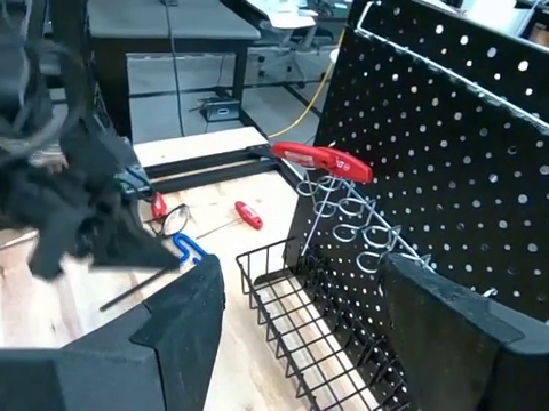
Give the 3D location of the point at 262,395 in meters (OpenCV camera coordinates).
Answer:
(-0.015, 0.239, 0.461)

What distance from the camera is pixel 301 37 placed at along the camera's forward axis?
10.663 ft

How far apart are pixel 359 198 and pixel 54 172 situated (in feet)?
0.992

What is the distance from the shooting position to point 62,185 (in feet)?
1.026

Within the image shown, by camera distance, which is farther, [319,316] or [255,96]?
[255,96]

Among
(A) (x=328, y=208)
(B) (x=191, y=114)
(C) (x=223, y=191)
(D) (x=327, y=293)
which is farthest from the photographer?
(B) (x=191, y=114)

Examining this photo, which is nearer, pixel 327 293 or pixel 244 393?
pixel 244 393

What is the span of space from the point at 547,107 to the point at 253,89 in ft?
10.117

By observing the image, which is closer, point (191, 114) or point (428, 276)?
point (428, 276)

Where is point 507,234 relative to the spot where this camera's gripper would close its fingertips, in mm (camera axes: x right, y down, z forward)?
(168, 3, 172)

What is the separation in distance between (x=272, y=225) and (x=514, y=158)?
47.9cm

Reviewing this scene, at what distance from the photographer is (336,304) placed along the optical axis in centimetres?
49.9

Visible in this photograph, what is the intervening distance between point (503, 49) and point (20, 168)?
0.378m

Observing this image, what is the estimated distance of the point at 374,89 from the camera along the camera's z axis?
36.9 centimetres

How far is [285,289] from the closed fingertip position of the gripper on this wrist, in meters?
0.491

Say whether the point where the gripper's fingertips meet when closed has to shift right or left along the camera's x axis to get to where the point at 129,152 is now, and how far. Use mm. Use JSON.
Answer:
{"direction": "left", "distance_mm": 148}

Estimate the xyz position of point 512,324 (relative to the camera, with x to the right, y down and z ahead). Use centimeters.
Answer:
(4.1, 2.1, 6.4)

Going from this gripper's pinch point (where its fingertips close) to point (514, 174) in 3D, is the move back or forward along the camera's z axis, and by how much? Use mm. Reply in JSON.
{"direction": "forward", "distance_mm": 160}

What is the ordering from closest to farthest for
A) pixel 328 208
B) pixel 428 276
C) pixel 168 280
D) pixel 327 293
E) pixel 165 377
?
pixel 165 377, pixel 428 276, pixel 328 208, pixel 327 293, pixel 168 280

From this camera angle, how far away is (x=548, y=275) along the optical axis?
0.261 m

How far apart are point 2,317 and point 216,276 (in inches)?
21.30

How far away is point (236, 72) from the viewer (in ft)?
8.541

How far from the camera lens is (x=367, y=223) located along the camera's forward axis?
1.325ft

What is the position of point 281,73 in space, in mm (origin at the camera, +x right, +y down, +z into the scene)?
(68, -1240, 3469)

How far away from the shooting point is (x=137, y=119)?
2471 mm

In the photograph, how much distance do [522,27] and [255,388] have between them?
3.620 metres

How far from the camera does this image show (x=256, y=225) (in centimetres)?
68.5
